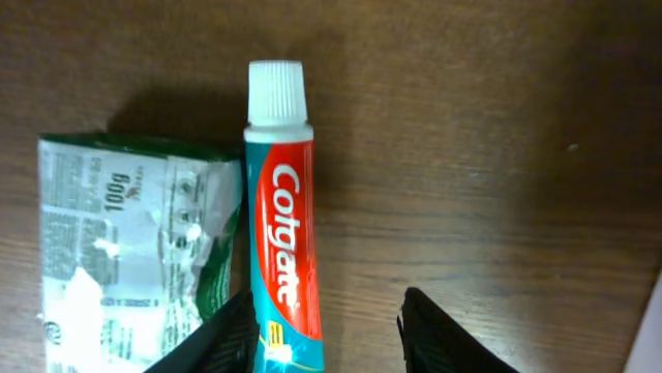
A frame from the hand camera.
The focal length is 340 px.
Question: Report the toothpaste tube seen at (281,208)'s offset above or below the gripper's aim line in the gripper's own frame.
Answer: up by 23 millimeters

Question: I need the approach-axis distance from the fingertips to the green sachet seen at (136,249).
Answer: 7 millimeters

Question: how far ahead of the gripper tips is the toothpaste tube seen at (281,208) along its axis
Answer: 16 millimeters

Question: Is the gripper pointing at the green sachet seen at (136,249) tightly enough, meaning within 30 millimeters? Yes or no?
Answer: no

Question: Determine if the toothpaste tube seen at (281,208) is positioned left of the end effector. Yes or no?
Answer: yes

